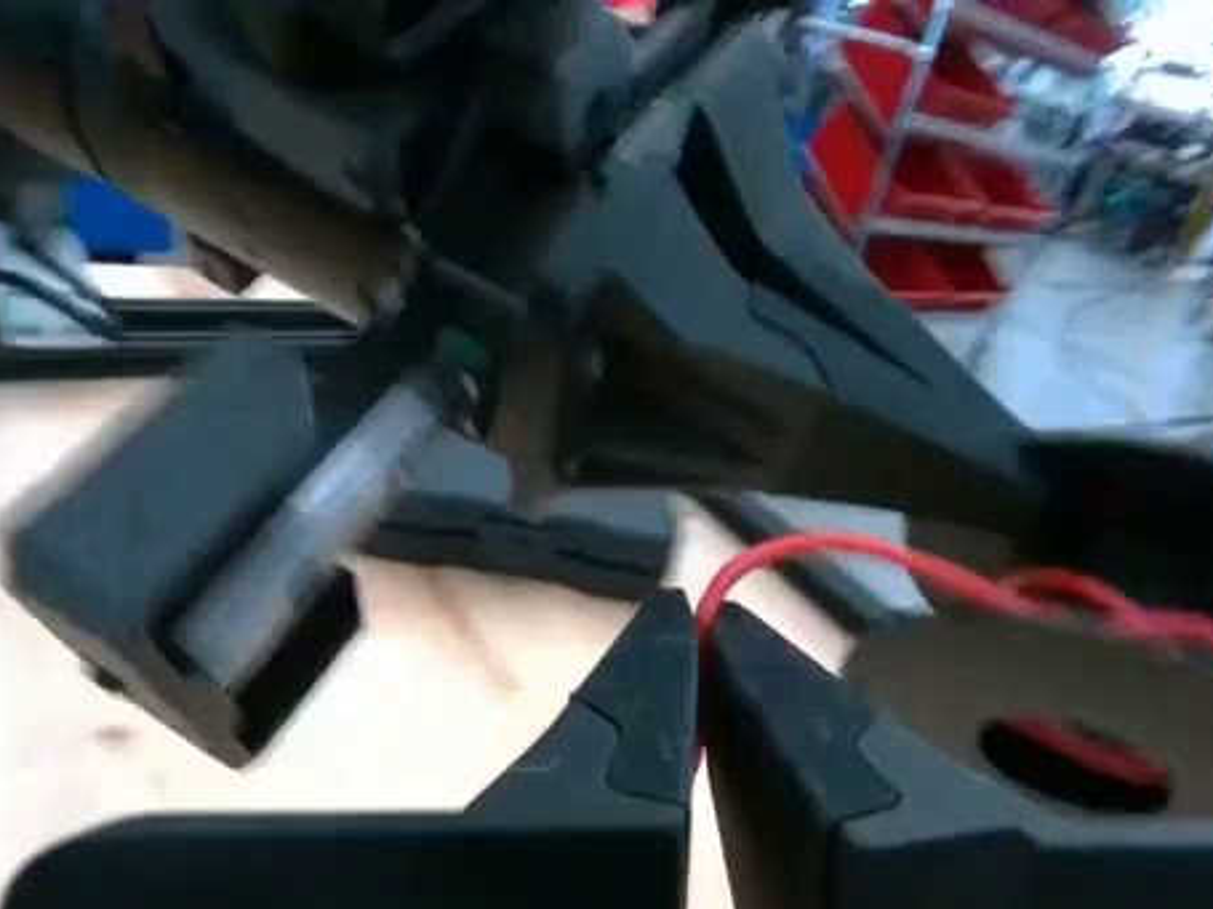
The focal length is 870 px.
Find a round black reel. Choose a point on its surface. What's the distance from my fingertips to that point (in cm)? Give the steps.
Where the fingertips would meet: pixel (701, 631), depth ~ 10.9 cm
Round black reel: pixel (1190, 531), depth ~ 12.8 cm
Ahead = object depth - fingertip depth = 12.8 - 10.9 = 1.9 cm
Right of the fingertips ~ 7.5 cm
Down from the fingertips ~ -1.1 cm
Distance = sqrt(ahead**2 + right**2 + down**2) = sqrt(1.9**2 + 7.5**2 + (-1.1)**2) = 7.8 cm
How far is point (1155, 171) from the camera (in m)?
4.591
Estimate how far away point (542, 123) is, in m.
0.121
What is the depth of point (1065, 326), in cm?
427.2
